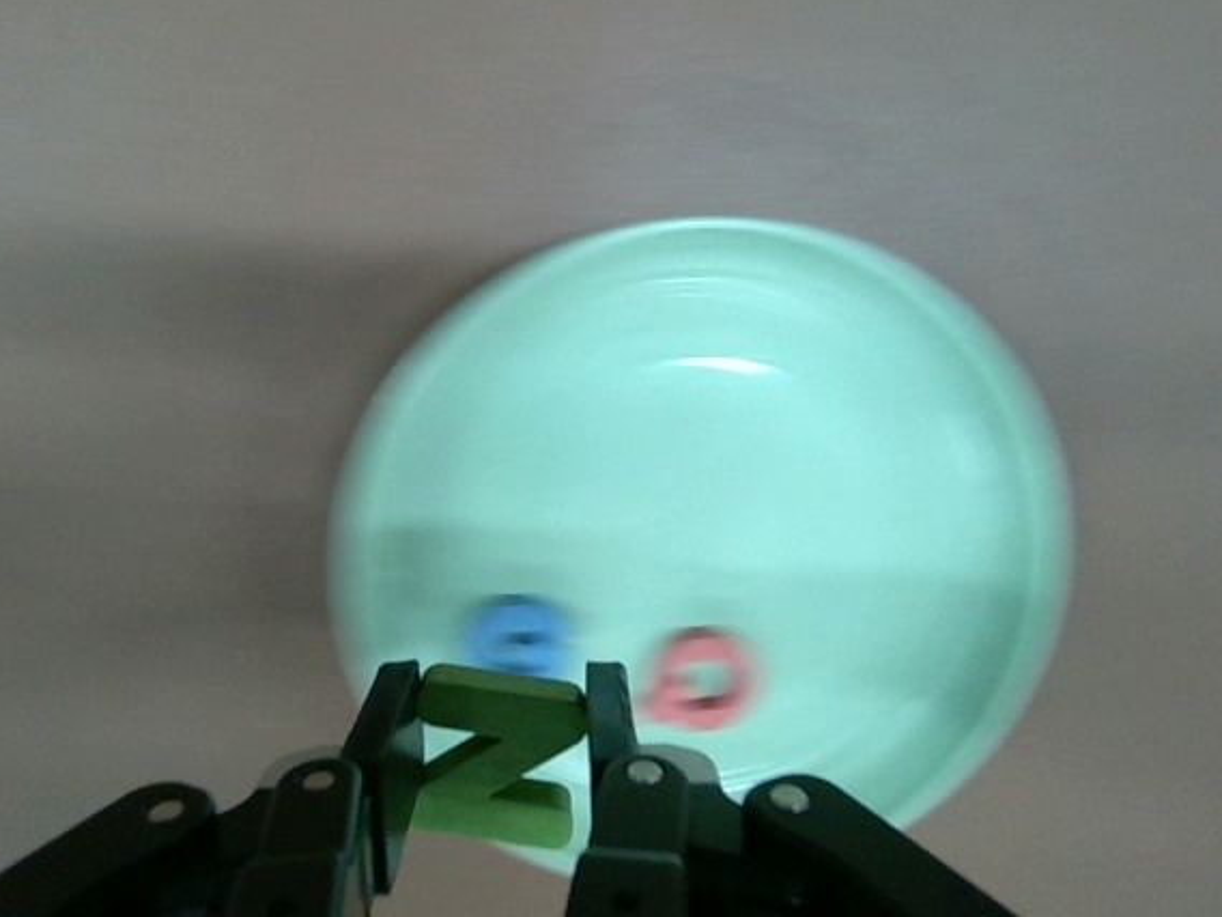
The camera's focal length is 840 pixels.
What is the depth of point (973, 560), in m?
0.25
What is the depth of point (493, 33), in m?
0.23
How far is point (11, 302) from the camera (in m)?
0.24
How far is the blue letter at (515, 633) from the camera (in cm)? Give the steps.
Physical size: about 3.0 cm
Edge pixels: (471, 627), (569, 641)
Apparent size = sqrt((569 - 471)^2 + (641 - 627)^2) = 99 px
Distance = focal length * physical size / apparent size = 840 * 3.0 / 99 = 25.5 cm
